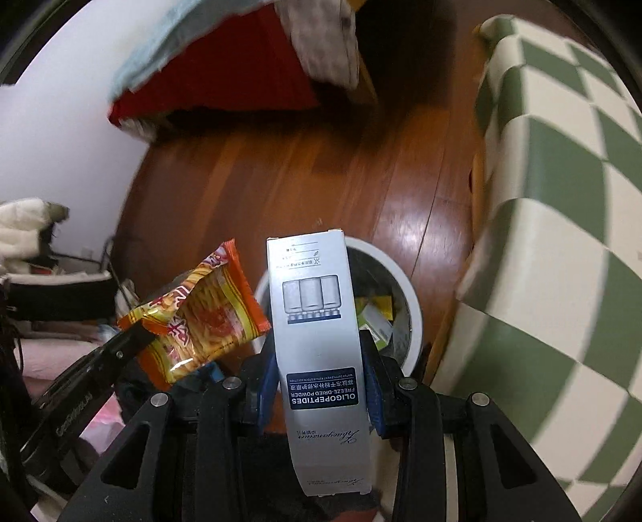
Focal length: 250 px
- what is distance of the tall white carton at (317, 321) to the camera
A rough figure will do.
- Roughly 10 cm.
- Given point (137, 303) and point (479, 156), return the one closer to the camera.
- Point (479, 156).
- What's the distance from my viewpoint to point (507, 252)? A rough figure will do.
- Roughly 11 cm.
- how far between point (318, 101) and the tall white carton at (317, 321)
A rough figure will do.
- Roughly 71 cm.
- Distance from camera: which is greater, point (318, 101) or point (208, 231)?
- Point (208, 231).
- Point (507, 252) from point (208, 231), distance? A rough figure will do.
- Roughly 89 cm.
- Does the gap between the lens and point (275, 129) exceed 30 cm?
- Yes.
